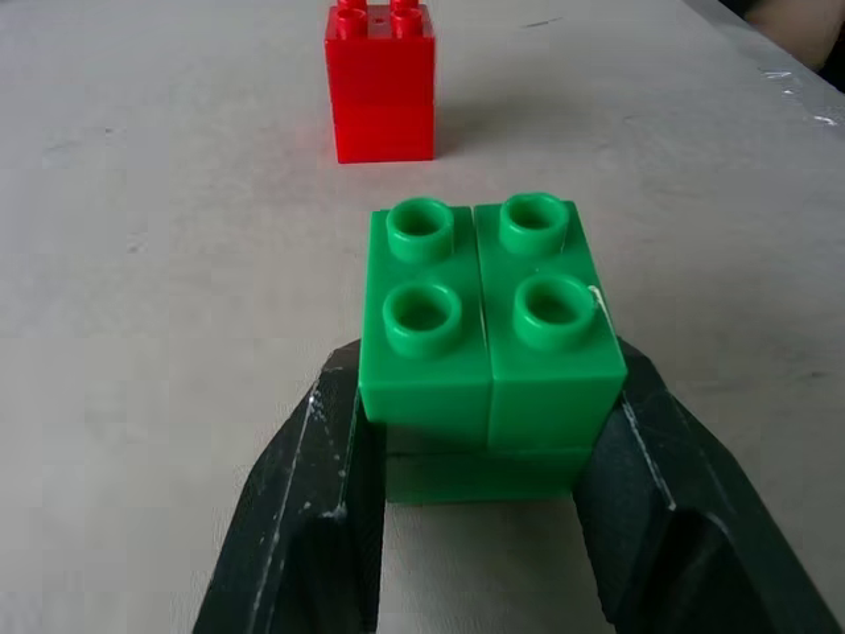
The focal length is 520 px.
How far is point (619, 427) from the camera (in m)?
0.068
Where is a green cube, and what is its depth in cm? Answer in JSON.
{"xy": [424, 382], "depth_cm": 6.5}
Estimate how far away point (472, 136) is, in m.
0.183
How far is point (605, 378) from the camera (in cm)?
6.5
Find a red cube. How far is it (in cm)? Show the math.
Position in the image: (379, 45)
Endpoints: (329, 81), (433, 81)
Apparent size = 433 − 329 = 104 px
Physical size ≈ 3.2 cm
Distance = focal length × physical size ÷ apparent size = 520 × 3.2 ÷ 104 = 16.0 cm
